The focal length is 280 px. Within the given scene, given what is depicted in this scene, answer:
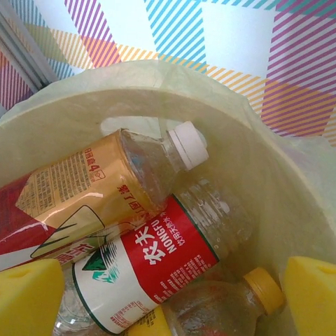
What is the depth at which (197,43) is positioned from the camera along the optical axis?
371 millimetres

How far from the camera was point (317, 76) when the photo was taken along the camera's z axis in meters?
0.314

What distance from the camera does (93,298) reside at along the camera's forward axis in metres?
0.177

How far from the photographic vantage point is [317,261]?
0.083 metres

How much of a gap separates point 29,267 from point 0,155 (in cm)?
14.6

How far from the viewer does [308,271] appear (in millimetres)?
78

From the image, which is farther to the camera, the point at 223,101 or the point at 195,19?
the point at 195,19

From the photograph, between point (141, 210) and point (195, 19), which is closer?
point (141, 210)

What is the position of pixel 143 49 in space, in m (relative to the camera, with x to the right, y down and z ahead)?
(-0.040, -0.189, 0.440)

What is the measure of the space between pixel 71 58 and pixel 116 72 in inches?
17.93

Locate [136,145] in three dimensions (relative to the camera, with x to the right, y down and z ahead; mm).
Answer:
(-20, -14, 176)

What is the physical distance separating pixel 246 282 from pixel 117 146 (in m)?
0.124

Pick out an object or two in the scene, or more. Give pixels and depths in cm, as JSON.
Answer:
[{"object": "red-label bottle", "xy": [158, 258], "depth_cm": 18.2}, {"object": "orange-cap bottle", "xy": [228, 304], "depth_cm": 18.1}, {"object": "orange-label bottle", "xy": [94, 189], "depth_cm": 16.4}]

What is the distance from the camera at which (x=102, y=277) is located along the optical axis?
0.598 feet

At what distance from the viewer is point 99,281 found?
7.14 inches

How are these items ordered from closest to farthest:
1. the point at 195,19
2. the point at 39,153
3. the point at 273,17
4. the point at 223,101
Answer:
the point at 223,101
the point at 39,153
the point at 273,17
the point at 195,19

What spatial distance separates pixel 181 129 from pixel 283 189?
2.89 inches

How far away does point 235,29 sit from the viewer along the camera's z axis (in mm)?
323
